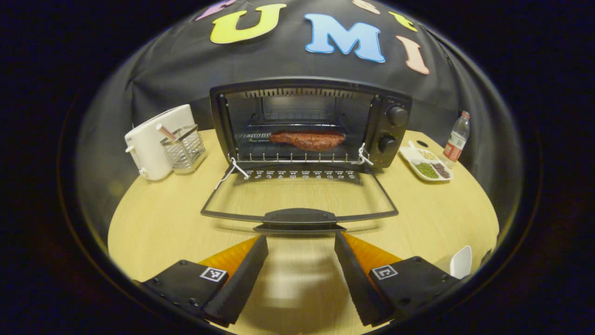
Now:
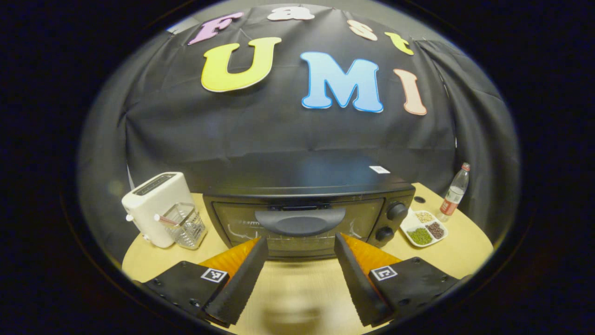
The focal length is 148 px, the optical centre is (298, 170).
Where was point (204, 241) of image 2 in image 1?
[202, 166]
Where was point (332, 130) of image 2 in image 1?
[334, 71]
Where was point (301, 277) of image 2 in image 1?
[300, 189]
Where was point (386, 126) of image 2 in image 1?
[388, 75]
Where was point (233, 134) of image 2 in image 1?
[239, 74]
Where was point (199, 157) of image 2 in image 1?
[205, 98]
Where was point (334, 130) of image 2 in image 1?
[337, 71]
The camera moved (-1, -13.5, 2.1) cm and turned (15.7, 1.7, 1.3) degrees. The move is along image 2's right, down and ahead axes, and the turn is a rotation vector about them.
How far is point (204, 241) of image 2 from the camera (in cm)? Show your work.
Match in image 1: (202, 166)
Lens distortion: too large to triangulate
Depth by eye ≈ 30.2 cm
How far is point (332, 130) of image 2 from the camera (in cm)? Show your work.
Match in image 1: (334, 71)
Lens distortion: too large to triangulate
Depth by eye ≈ 53.4 cm
